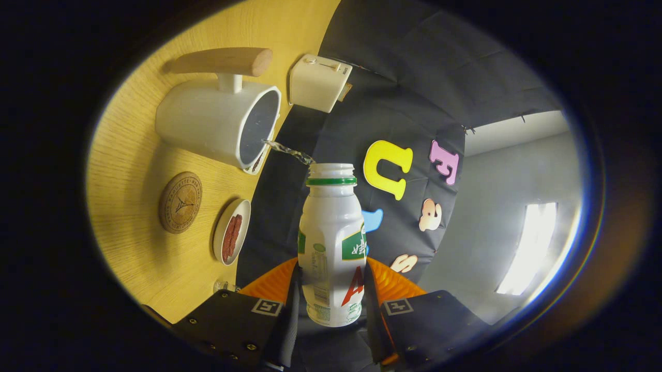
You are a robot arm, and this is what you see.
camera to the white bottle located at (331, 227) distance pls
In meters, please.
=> 0.102 m
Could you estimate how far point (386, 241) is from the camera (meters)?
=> 0.788 m
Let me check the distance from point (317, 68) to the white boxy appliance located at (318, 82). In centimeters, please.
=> 5.1 cm
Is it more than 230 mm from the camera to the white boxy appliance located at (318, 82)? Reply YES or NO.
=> YES
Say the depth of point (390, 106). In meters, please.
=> 0.733 m
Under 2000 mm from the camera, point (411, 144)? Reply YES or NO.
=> YES
